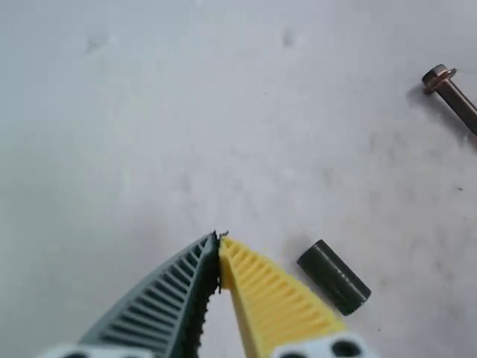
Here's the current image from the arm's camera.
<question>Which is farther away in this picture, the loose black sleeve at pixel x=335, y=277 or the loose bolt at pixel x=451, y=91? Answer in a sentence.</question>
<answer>In terms of distance to the camera, between the loose black sleeve at pixel x=335, y=277 and the loose bolt at pixel x=451, y=91 the larger belongs to the loose bolt.</answer>
